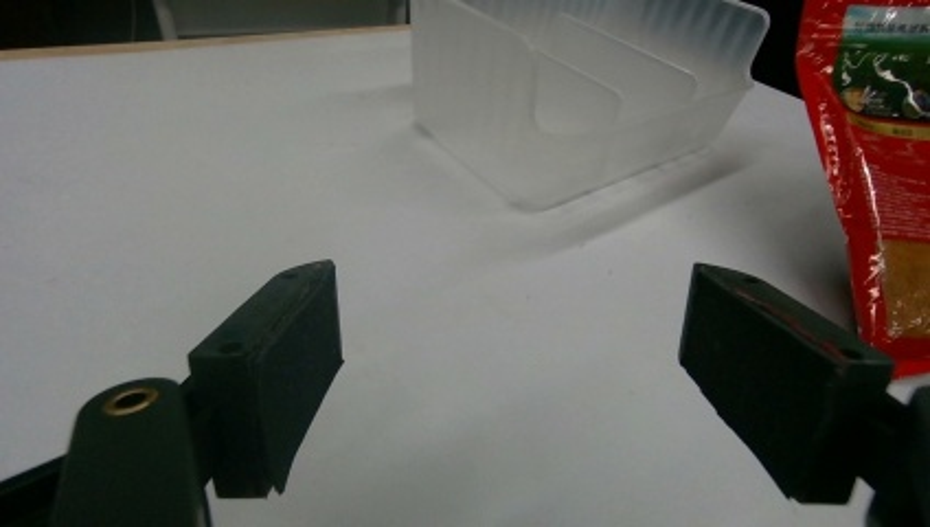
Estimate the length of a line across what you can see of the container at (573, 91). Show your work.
Actual size: about 22.5 cm
Edge pixels: (415, 104), (735, 104)
Size in pixels = 735 - 415 = 320 px
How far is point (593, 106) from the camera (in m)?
0.272
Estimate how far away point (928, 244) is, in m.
0.232
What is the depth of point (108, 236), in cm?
21.8
